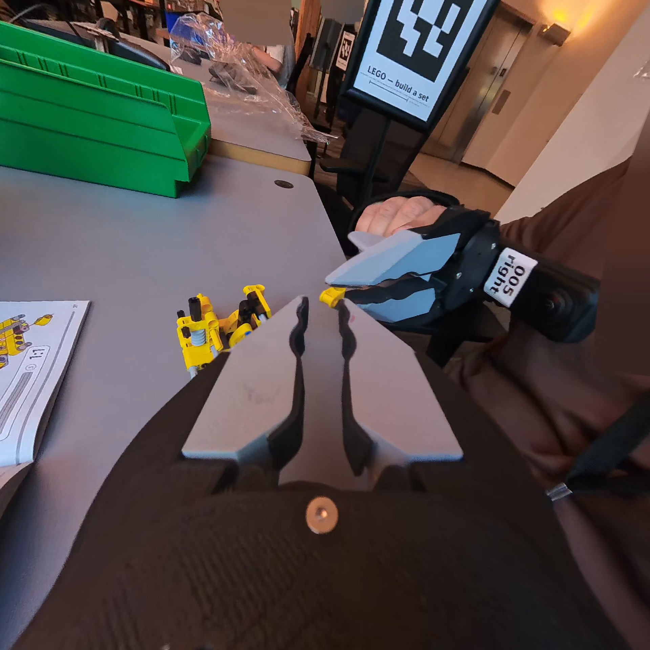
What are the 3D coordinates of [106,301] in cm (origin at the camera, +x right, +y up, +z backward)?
(-17.3, 1.9, -21.6)

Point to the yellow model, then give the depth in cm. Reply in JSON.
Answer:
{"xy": [211, 328], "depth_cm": 18.3}

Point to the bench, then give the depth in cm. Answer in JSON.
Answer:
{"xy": [141, 246], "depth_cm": 27.2}

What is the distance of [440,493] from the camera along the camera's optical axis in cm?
5.7

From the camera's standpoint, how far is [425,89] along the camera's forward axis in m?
0.637

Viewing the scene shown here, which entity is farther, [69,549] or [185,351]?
[185,351]

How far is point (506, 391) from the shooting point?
264 mm

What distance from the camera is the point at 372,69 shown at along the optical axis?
610 mm

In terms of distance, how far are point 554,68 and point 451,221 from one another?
6303mm

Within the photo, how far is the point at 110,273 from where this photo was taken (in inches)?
9.33

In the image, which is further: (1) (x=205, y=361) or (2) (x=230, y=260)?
(2) (x=230, y=260)

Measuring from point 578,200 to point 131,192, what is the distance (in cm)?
51.5

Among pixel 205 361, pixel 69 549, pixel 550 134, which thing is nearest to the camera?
pixel 69 549

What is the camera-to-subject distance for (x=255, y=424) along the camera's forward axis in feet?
0.231

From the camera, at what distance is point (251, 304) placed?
0.199 meters

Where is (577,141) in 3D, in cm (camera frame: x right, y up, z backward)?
(196.5, 143.2, -212.3)

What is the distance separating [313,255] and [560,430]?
0.297 metres

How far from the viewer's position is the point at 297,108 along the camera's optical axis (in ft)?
2.411

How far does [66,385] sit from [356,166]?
2.872 ft
